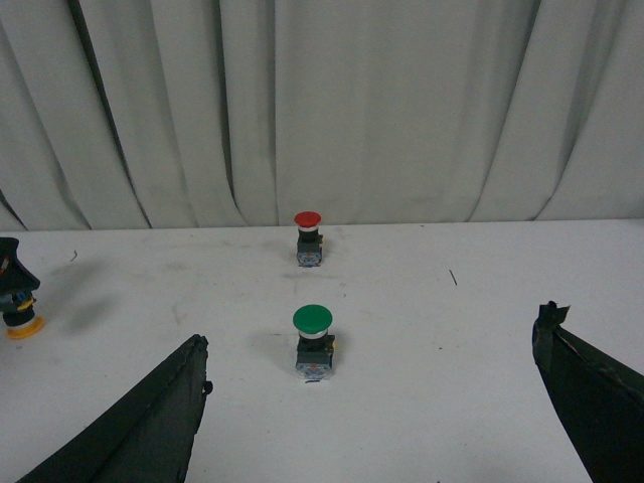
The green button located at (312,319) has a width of 3.6 cm.
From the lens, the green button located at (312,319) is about 37.8 cm away.
